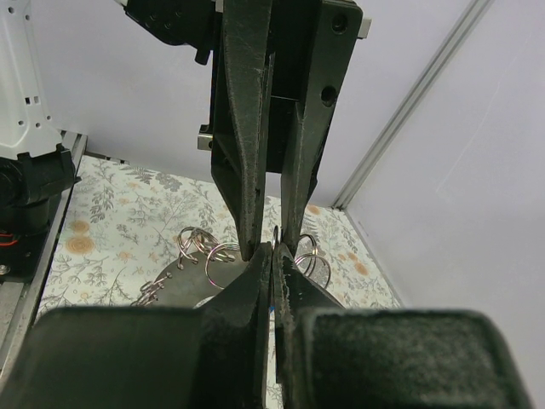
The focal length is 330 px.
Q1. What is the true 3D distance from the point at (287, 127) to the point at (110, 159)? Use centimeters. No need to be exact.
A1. It's about 67 cm.

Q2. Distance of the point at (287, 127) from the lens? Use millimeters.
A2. I'd say 195 mm.

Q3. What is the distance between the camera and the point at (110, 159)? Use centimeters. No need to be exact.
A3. About 74 cm from the camera.

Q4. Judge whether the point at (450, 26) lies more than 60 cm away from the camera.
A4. Yes.

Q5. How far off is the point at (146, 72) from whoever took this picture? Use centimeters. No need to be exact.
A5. It's about 69 cm away.

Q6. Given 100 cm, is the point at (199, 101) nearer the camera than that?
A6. Yes.

